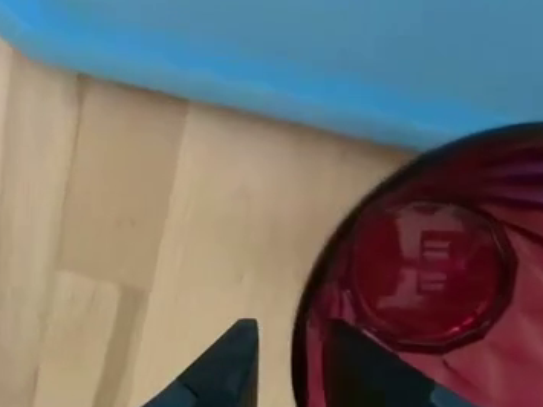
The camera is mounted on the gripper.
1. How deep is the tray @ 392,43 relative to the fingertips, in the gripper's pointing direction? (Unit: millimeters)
109
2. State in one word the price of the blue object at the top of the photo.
Unknown
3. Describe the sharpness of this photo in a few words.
Soft and rather blurry
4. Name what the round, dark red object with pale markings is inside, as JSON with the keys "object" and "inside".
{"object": "round dark red object with pale markings", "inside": "red container with a black rim"}
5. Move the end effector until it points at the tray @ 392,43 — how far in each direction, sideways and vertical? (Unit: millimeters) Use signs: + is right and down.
47, -67
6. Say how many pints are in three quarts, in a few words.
Six pints
